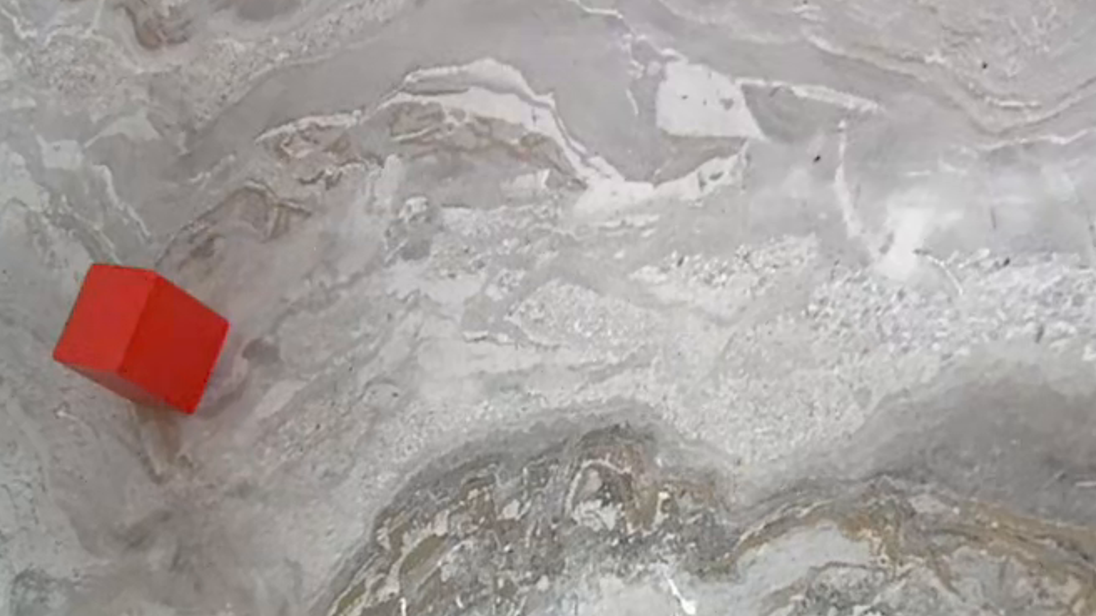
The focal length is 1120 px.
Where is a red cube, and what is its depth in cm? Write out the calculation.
Pixel: (141, 336)
Edges: (120, 393), (168, 281)
Size in the image = sqrt((168 - 120)^2 + (393 - 281)^2) = 122 px
Real size: about 3.2 cm
Depth = focal length * real size / size in the image = 1120 * 3.2 / 122 = 29.4 cm
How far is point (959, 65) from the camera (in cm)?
26.3
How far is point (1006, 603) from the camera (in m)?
0.22
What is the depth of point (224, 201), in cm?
36.4
